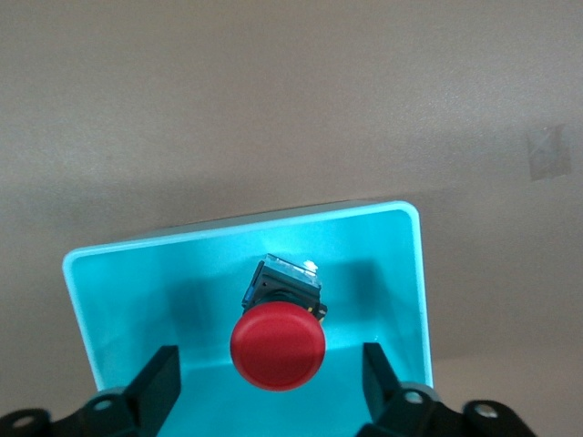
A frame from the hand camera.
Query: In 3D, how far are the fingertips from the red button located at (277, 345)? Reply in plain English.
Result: 0.7 inches, roughly.
